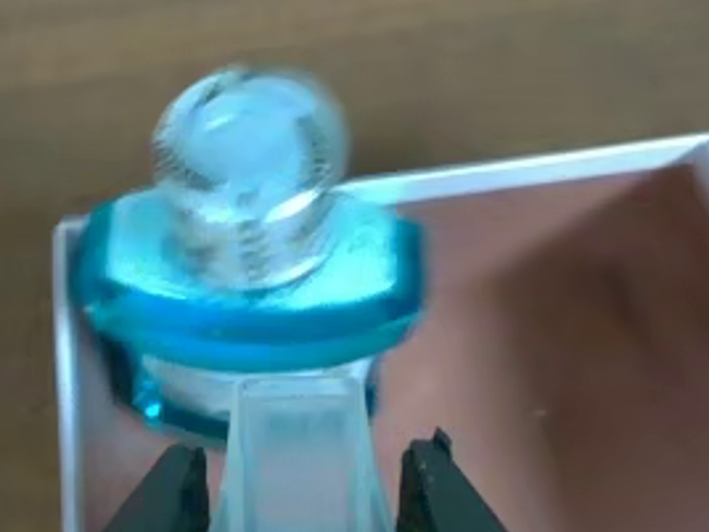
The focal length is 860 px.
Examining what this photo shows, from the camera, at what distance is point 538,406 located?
1.030 ft

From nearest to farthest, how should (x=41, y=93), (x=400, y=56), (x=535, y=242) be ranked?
(x=535, y=242) < (x=41, y=93) < (x=400, y=56)

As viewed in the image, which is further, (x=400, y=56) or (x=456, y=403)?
(x=400, y=56)

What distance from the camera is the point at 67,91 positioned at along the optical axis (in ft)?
1.168

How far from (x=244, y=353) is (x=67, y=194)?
177 millimetres

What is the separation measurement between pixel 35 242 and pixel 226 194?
0.684ft

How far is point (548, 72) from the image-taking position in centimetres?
38.4

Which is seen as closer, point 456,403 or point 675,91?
point 456,403

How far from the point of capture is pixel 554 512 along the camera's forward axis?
0.299m

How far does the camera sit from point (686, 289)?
0.280m

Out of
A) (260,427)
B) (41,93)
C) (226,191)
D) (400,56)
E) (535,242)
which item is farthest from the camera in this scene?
(400,56)

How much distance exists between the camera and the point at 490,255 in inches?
11.91

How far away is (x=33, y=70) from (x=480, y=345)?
22.0 cm

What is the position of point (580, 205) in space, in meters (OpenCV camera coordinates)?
(0.072, -0.020, 0.277)

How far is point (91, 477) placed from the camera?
8.72 inches

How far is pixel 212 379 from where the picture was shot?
223mm

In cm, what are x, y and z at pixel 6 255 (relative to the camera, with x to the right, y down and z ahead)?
(-13.2, -0.4, 32.1)

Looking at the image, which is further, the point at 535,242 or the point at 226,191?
the point at 535,242

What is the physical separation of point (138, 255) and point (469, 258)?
14.9cm

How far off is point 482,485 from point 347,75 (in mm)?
179

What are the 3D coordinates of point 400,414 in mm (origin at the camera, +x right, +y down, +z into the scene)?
(16, 51, 309)

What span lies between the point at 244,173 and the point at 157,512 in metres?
0.075

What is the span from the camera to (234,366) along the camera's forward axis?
0.195 m
